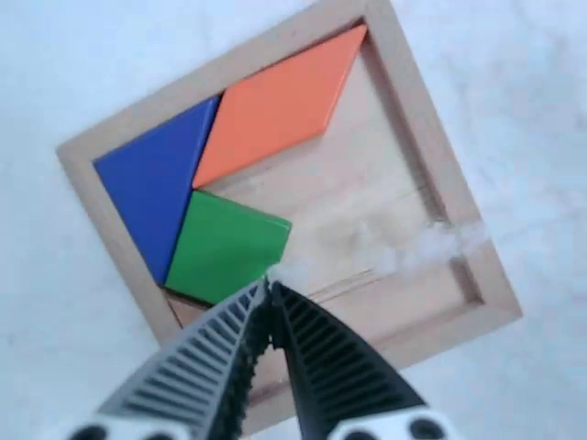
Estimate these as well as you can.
Set the gripper width for the green square: how wide is it?
3.4cm
How far back from the lens is the orange parallelogram?
14.4cm
Please compute the straight-line distance between the blue triangle at (150, 183) and the green square at (225, 244).
3.4cm
